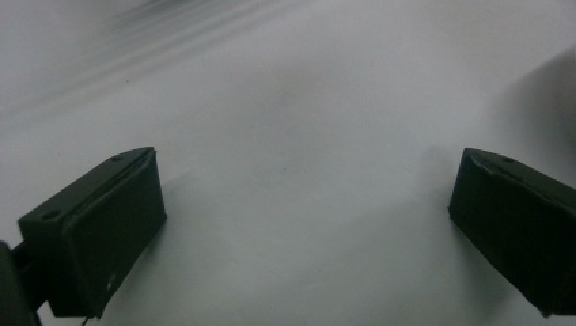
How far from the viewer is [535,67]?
0.408ft

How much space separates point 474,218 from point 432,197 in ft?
0.078

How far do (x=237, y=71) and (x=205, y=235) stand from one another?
68mm

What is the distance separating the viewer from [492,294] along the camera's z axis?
92 millimetres

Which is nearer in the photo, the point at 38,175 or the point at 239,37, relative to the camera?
the point at 38,175

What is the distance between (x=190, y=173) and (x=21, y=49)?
9.8cm

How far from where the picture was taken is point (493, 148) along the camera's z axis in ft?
0.363

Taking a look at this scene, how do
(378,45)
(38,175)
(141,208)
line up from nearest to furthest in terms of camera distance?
(141,208) → (38,175) → (378,45)

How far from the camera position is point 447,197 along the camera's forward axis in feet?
0.339

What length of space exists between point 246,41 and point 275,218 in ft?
0.258

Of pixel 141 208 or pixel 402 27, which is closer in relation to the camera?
pixel 141 208

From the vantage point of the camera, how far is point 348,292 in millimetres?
92

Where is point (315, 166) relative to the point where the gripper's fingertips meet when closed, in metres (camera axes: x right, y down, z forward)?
(0.000, -0.001, -0.004)

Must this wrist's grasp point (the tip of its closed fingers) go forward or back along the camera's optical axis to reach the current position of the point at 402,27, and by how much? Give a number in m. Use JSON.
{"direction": "forward", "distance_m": 0.021}

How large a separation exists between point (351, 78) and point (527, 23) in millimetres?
89

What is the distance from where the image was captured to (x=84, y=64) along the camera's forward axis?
12.3 centimetres

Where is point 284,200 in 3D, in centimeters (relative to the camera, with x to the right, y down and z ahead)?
(-0.1, 1.3, 10.2)

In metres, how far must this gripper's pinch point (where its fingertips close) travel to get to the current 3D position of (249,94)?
0.040

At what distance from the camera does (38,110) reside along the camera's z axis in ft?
0.376

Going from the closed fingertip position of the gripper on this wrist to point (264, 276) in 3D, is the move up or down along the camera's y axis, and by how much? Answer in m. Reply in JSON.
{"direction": "down", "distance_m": 0.034}

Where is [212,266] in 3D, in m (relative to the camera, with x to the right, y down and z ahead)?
(-0.024, 0.033, 0.094)

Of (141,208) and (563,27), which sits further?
(563,27)

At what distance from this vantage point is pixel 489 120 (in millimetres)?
115

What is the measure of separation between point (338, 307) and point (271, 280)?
22 millimetres

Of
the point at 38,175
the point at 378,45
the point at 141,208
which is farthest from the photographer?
the point at 378,45

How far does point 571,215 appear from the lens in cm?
5.6

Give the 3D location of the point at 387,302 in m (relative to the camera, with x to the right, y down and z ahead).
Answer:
(0.031, 0.043, 0.091)
